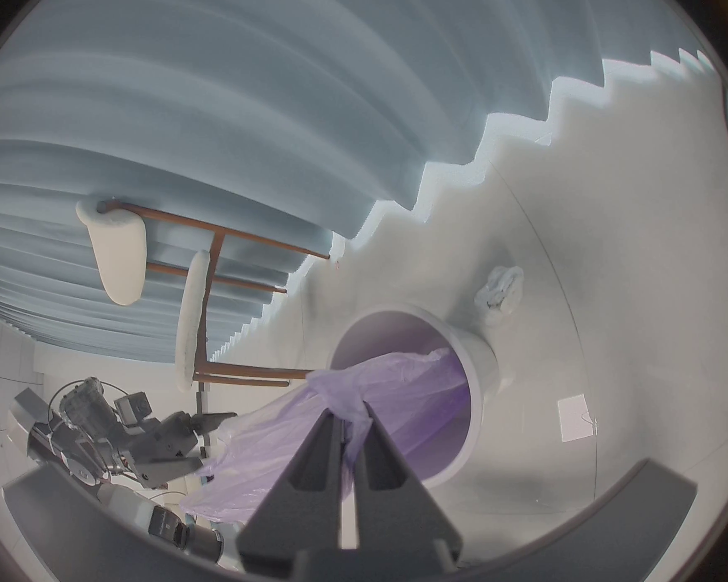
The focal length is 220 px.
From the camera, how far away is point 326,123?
317 mm

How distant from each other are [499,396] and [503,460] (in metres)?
0.127

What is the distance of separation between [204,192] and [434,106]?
1.843ft

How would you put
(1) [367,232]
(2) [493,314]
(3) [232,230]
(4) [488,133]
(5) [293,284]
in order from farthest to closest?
(5) [293,284] > (1) [367,232] > (3) [232,230] > (4) [488,133] > (2) [493,314]

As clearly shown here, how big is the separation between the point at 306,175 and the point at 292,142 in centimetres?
9.9

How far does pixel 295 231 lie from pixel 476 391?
0.643 meters

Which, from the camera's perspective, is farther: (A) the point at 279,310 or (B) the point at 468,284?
(A) the point at 279,310

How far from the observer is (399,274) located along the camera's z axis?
1.824 feet

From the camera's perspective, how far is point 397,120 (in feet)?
1.234

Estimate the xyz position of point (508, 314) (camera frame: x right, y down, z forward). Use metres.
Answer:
(0.243, 0.037, 0.327)

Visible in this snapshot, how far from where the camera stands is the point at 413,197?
19.76 inches

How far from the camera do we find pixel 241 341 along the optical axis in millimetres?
1360

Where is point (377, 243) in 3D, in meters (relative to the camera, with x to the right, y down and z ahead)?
(0.041, -0.138, 0.631)

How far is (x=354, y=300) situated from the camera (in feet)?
2.165

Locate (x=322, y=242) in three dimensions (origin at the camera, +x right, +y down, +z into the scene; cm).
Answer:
(-14.3, -16.8, 73.2)

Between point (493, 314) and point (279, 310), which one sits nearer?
point (493, 314)

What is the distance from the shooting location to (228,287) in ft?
2.758

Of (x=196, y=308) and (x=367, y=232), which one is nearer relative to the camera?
(x=196, y=308)

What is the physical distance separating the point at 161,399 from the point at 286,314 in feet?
9.946

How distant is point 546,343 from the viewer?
0.302 meters

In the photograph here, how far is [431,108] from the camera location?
296mm

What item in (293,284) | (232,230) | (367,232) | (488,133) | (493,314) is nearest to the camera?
(493,314)

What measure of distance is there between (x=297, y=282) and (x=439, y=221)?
0.653m
